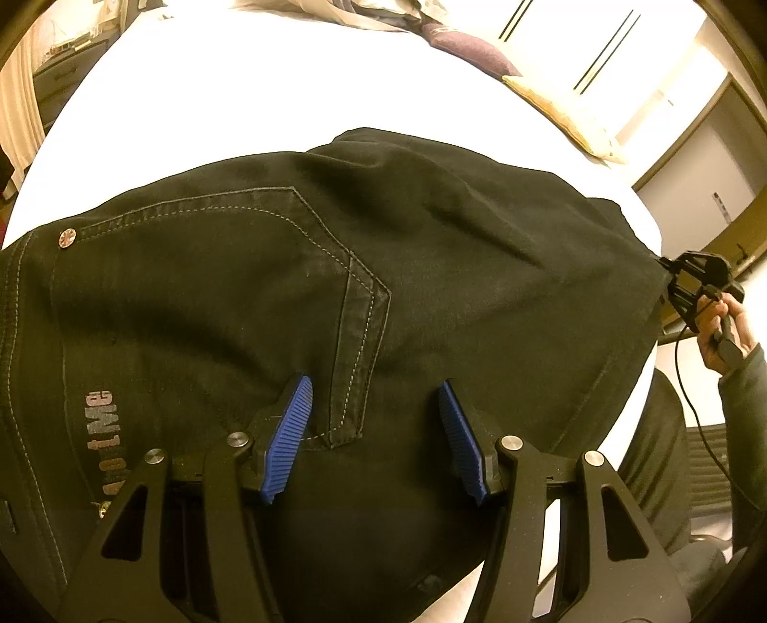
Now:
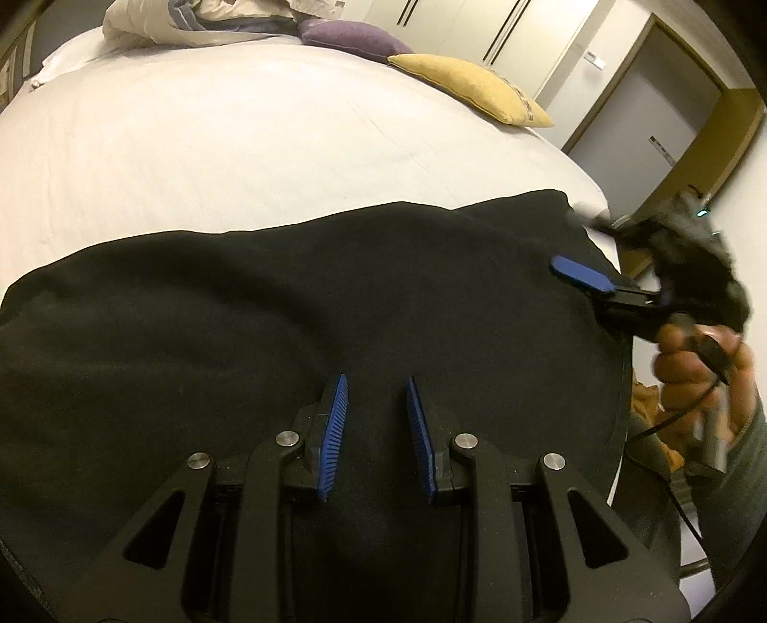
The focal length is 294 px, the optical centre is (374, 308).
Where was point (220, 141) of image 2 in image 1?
[429, 113]
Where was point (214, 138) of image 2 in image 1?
[423, 110]
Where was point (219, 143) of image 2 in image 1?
[428, 114]
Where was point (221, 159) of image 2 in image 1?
[436, 126]
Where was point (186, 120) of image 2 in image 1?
[392, 88]
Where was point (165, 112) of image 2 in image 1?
[369, 75]
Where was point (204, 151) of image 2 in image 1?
[422, 116]
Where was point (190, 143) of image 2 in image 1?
[409, 107]
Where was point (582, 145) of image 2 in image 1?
[650, 187]
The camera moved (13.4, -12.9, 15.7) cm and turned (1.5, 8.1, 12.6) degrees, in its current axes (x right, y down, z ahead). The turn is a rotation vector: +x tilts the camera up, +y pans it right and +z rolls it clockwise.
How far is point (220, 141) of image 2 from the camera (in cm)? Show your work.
In image 1: (429, 113)
Lens distortion: too large to triangulate
Estimated depth ~ 25.7 cm
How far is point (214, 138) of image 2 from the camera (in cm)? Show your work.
In image 1: (423, 110)
Lens distortion: too large to triangulate
Estimated depth ~ 25.8 cm
